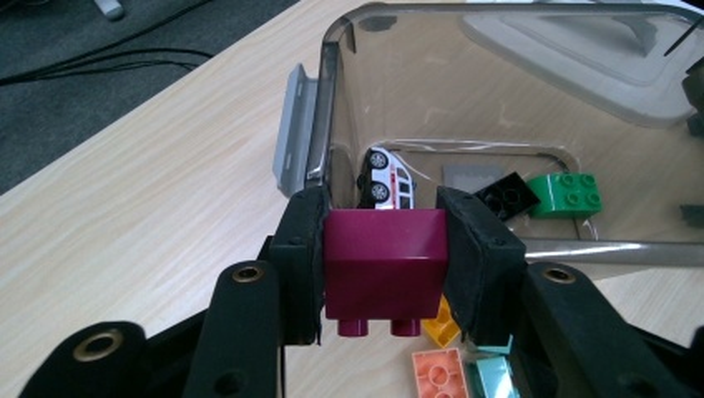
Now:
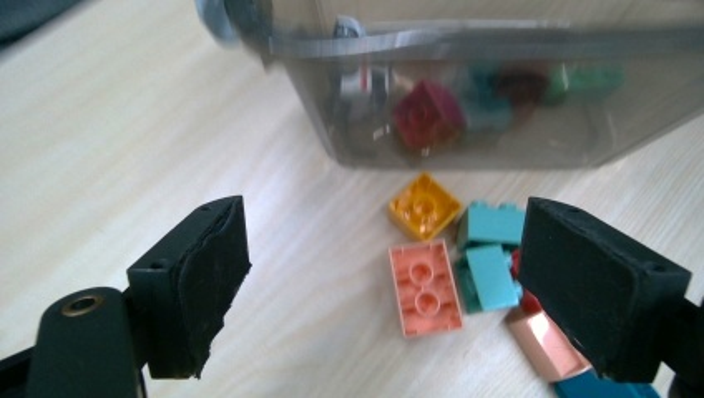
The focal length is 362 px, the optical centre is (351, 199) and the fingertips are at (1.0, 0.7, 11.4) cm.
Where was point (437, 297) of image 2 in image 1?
[451, 396]
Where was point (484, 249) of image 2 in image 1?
[491, 361]
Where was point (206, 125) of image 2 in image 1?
[253, 223]
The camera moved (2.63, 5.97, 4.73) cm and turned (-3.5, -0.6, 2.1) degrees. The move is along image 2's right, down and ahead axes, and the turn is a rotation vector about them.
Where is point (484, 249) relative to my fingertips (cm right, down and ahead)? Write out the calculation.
Same point in image 1: (491, 361)
Lens distortion: small
Without the rotation = (491, 361) rotated by (3.5, 0.6, -2.1) degrees = (497, 331)
Shift in y = 331 - 249 = 82 px
Pixels from centre = 331 - 199 = 132 px
Depth = (focal length * move down - pixels from centre * move ahead) / shift = (362 * 5.97 - 132 * 4.73) / 82 = (2161.14 - 624.36) / 82 = 1536.78 / 82 = 18.7 cm
Right of the camera = (x - centre x) * depth / focal length = (484 - 351) * 18.7 / 362 = 6.9 cm
Down from the camera = (y - centre y) * depth / focal length = (249 - 199) * 18.7 / 362 = 2.6 cm
From the fingertips = (right, down, depth) - fingertips = (6.9, 2.6, 18.7) - (1.0, 0.7, 11.4) = (5.9, 1.9, 7.3) cm
Is that point where the fingertips would close? no
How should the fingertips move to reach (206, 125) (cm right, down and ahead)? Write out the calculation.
Same point in image 1: (253, 223)
Lens distortion: small
Without the rotation = (253, 223) rotated by (3.5, 0.6, -2.1) degrees = (258, 204)
Shift in y = 204 - 125 = 79 px
Pixels from centre = 204 - 199 = 5 px
Depth = (focal length * move down - pixels from centre * move ahead) / shift = (362 * 5.97 - 5 * 4.73) / 79 = (2161.14 - 23.65) / 79 = 2137.49 / 79 = 27.1 cm
Right of the camera = (x - centre x) * depth / focal length = (206 - 351) * 27.1 / 362 = -10.9 cm
Down from the camera = (y - centre y) * depth / focal length = (125 - 199) * 27.1 / 362 = -5.5 cm
From the fingertips = (right, down, depth) - fingertips = (-10.9, -5.5, 27.1) - (1.0, 0.7, 11.4) = (-11.9, -6.2, 15.7) cm
Is that point where the fingertips would close? no
